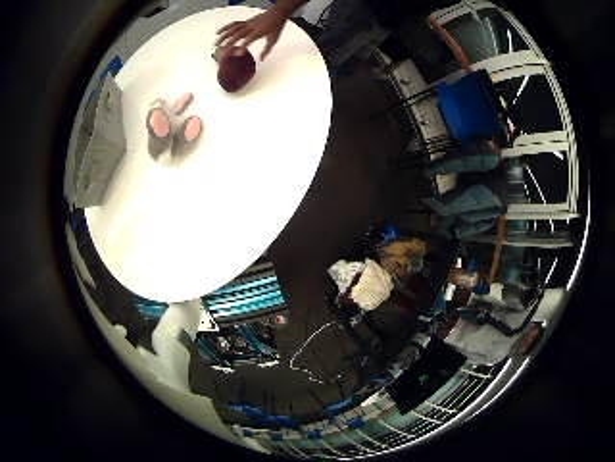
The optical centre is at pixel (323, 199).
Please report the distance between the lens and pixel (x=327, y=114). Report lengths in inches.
Pixel (x=327, y=114) appears at a camera distance of 13.6 in.
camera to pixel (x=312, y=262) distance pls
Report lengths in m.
Seen from the camera, pixel (x=312, y=262) lies at a depth of 1.110 m.
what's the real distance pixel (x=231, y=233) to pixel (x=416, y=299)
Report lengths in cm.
The 3D distance between pixel (x=231, y=233) and pixel (x=416, y=299) comes to 156.3 cm.
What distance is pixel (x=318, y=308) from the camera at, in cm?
From where the picture was taken, pixel (x=318, y=308) is about 111.3 cm away.
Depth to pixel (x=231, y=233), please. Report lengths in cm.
Pixel (x=231, y=233) has a depth from the camera of 25.5 cm.
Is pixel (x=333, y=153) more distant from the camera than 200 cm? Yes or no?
no
